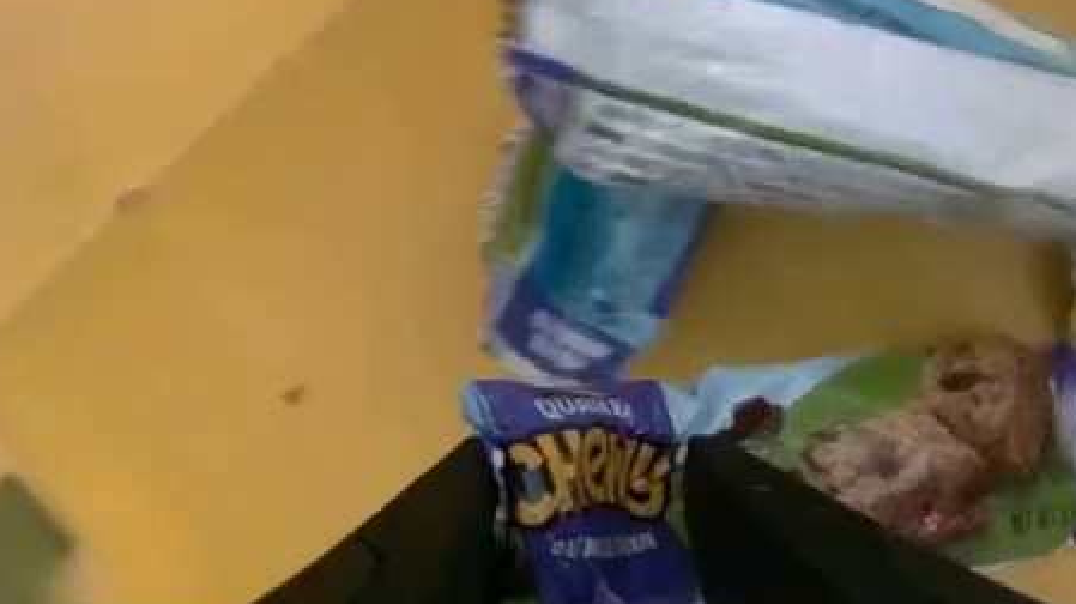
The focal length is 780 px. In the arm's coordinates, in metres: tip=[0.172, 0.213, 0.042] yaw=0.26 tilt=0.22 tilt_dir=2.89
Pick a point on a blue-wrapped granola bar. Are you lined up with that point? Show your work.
Blue-wrapped granola bar: at (593, 506)
Spot straight below the gripper: (594, 466)
Offset right in the picture: about 0.001 m
Offset up in the picture: about 0.000 m
Picture right, in the arm's axes = (cos(yaw), sin(yaw)) = (cos(0.26), sin(0.26)) = (0.966, 0.257)
Picture up, in the arm's axes = (-sin(yaw), cos(yaw)) = (-0.257, 0.966)
Move = offset right * picture right + offset up * picture up = 0.001 * (0.966, 0.257) + 0.000 * (-0.257, 0.966) = (0.001, 0.000) m
New position = tip + move = (0.172, 0.213) + (0.001, 0.000) = (0.173, 0.213) m
Length of the move = sqrt(0.001^2 + 0.000^2) = 0.001 m
Lined up (within 0.02 m)? 0.001 < 0.02, so yes
